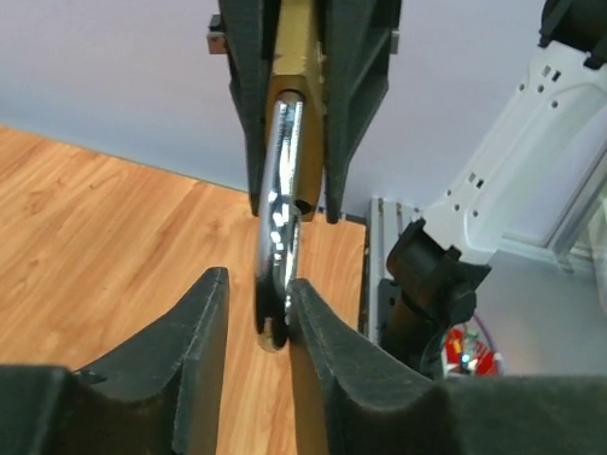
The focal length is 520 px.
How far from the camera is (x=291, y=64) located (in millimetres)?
142

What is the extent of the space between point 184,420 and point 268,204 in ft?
0.191

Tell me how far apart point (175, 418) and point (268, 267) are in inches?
1.93

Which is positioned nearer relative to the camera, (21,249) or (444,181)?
(21,249)

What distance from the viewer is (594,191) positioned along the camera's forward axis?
787mm

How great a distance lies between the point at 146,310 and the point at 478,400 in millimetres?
545

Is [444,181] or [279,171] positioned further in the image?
[444,181]

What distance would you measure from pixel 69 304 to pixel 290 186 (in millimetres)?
471

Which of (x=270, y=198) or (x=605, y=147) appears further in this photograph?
(x=605, y=147)

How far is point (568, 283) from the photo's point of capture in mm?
790

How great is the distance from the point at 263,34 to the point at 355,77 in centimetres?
3.2

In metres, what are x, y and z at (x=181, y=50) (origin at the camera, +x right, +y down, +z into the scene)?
(-0.183, -0.266, 0.762)

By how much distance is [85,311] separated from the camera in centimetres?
52.1

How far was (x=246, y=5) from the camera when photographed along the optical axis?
15.8cm

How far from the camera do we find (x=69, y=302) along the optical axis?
1.722 feet

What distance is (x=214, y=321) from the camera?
0.116 m

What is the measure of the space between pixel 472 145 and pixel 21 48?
0.715 m

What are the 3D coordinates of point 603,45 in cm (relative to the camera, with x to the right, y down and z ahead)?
(22.5, -13.8, 40.8)

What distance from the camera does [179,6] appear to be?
0.726 metres

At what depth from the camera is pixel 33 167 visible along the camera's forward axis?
0.704m

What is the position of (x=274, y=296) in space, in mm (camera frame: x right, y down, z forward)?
(-7, 16, 119)

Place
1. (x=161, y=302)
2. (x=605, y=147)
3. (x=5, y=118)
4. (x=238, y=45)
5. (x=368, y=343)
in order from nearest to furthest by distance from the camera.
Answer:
(x=368, y=343), (x=238, y=45), (x=161, y=302), (x=605, y=147), (x=5, y=118)

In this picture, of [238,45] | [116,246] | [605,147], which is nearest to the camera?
[238,45]
